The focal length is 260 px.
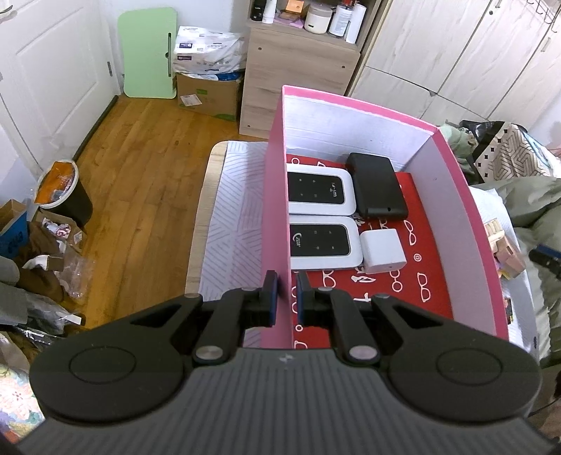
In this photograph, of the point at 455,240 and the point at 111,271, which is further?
the point at 111,271

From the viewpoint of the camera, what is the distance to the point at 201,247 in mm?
264

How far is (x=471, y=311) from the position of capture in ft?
0.645

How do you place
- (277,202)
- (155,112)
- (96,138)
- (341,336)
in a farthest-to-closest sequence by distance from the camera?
1. (155,112)
2. (96,138)
3. (277,202)
4. (341,336)

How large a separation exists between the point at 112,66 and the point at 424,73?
1564 mm

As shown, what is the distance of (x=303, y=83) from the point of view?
3.297 feet

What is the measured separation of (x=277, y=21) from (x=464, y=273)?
1055 millimetres

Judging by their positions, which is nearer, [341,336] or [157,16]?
[341,336]

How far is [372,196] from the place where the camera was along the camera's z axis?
27.8 centimetres

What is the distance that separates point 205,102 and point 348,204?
3.896 feet

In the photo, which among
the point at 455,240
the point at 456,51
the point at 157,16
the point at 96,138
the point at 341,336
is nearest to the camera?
the point at 341,336

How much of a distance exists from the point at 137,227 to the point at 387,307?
1.032m

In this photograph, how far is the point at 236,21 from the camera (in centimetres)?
100.4

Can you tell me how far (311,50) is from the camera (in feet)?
2.838

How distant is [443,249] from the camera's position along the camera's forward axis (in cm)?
26.0

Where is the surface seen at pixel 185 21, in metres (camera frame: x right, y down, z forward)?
(-0.462, -0.982, 0.990)

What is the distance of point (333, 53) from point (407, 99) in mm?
387

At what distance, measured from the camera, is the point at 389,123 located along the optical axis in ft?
0.877

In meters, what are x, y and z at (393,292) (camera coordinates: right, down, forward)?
(0.118, 0.078, 0.241)

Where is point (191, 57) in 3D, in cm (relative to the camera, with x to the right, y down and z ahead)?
(-38.0, -70.4, 96.7)

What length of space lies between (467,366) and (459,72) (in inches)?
47.55

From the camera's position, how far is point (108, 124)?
45.69 inches

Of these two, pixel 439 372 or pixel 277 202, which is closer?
pixel 439 372
